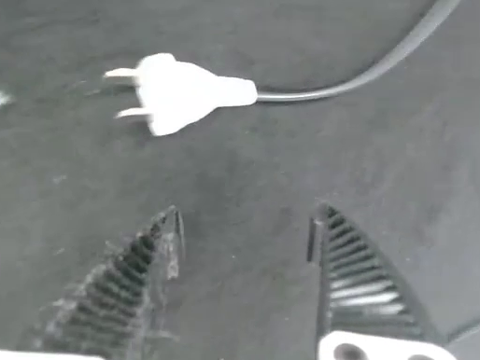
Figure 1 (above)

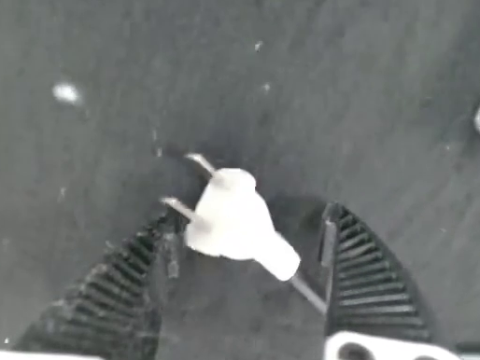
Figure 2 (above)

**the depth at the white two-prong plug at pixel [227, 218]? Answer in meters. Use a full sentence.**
The z-distance from the camera to the white two-prong plug at pixel [227, 218] is 0.115 m.

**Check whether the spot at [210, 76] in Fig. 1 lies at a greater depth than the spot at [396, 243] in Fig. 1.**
no

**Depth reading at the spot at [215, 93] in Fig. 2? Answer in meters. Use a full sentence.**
The camera depth at the spot at [215, 93] in Fig. 2 is 0.109 m.

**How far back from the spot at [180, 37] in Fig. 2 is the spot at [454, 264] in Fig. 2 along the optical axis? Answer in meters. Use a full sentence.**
The spot at [454, 264] in Fig. 2 sits deeper in the scene than the spot at [180, 37] in Fig. 2, by 0.049 m.

